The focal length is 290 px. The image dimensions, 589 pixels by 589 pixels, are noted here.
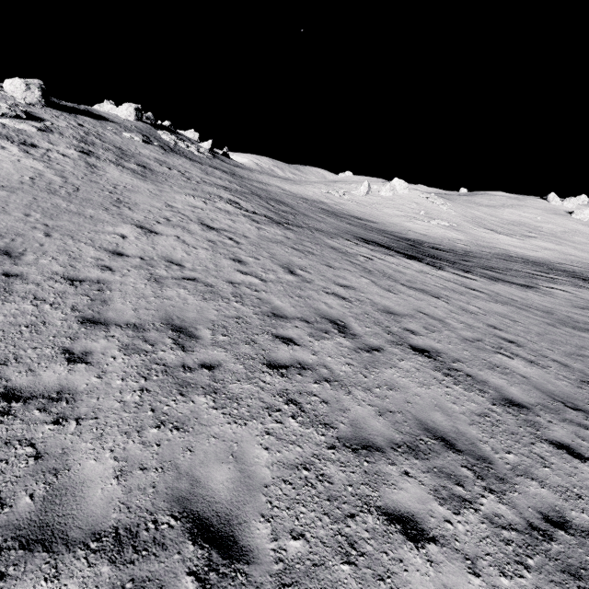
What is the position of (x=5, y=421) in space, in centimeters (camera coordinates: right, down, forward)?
(-386, 170, 393)

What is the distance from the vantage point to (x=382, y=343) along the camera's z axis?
780 centimetres

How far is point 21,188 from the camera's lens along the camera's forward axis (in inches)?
520

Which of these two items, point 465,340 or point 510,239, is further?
point 510,239

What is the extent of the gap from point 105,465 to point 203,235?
35.3 ft

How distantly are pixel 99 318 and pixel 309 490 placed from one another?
545 cm

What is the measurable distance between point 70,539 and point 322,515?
2697 mm

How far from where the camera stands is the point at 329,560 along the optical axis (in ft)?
10.6

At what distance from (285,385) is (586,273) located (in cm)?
3729

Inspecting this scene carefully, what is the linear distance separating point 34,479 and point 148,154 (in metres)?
33.0

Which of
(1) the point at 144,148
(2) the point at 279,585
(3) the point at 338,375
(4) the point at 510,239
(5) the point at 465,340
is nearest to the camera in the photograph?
(2) the point at 279,585

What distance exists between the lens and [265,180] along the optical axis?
45.6 metres

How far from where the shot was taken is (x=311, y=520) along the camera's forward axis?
3.55 m

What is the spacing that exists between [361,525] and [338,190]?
161ft

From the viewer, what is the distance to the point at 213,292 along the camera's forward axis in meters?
8.52

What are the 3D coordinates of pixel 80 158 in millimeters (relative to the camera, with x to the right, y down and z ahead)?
(-14940, -9478, 20562)

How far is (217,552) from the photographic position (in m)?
3.10

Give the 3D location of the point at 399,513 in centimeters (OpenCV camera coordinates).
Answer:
(137, 285, 384)

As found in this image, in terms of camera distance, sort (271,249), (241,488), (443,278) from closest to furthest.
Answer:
1. (241,488)
2. (271,249)
3. (443,278)

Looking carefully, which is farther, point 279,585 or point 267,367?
point 267,367

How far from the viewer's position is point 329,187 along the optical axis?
51531 millimetres

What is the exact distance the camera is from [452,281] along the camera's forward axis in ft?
51.8

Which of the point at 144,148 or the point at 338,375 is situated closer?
the point at 338,375
